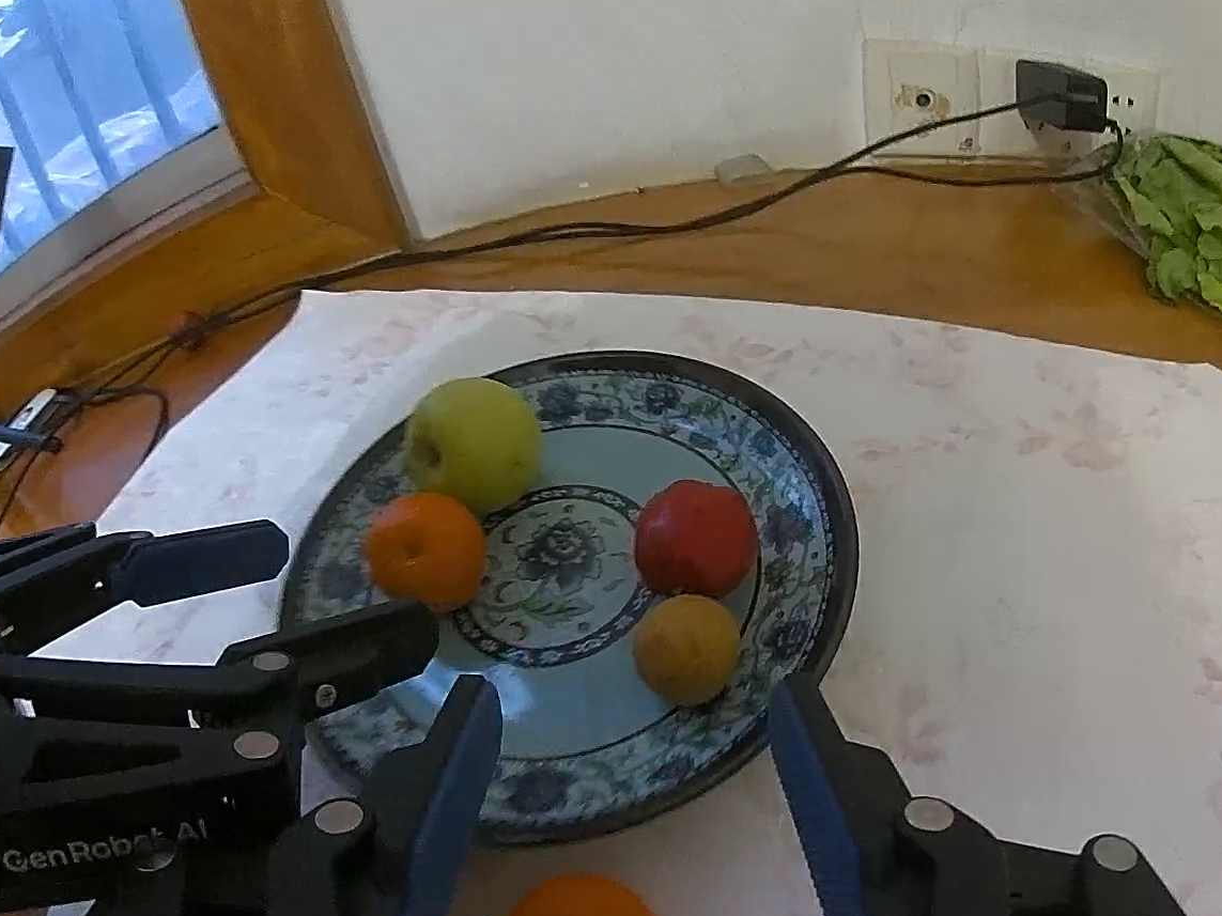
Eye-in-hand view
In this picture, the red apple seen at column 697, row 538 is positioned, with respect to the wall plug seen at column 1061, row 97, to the left.
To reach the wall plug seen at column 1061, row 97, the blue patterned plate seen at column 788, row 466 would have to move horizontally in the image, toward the right.
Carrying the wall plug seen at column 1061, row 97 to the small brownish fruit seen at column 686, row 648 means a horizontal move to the left in the frame.
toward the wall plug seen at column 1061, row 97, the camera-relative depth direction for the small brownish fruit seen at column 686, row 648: farther
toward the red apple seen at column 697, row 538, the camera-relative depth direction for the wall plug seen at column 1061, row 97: closer
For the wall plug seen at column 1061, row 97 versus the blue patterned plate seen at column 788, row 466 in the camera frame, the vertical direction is up.
